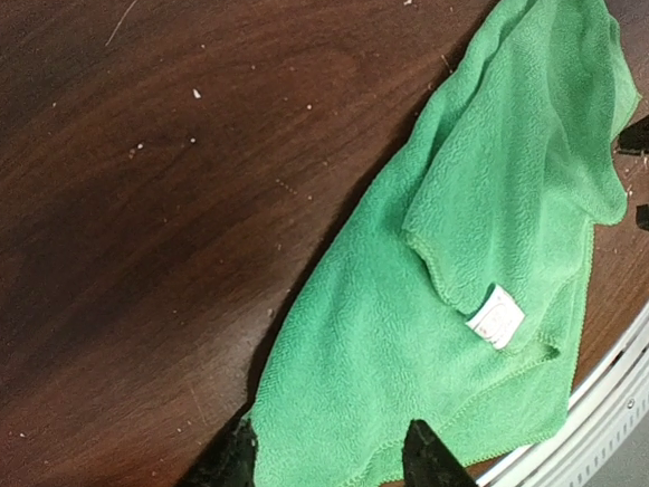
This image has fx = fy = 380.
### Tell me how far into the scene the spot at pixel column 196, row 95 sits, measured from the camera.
15.4 centimetres.

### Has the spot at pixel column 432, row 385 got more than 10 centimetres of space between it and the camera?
Yes.

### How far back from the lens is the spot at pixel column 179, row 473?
16.6 centimetres.

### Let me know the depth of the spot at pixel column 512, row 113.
16.9 centimetres.

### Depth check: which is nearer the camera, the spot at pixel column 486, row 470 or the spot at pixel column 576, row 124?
The spot at pixel column 576, row 124.

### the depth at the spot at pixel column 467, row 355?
18.4 centimetres.

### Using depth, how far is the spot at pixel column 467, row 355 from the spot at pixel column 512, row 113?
12.9 centimetres.

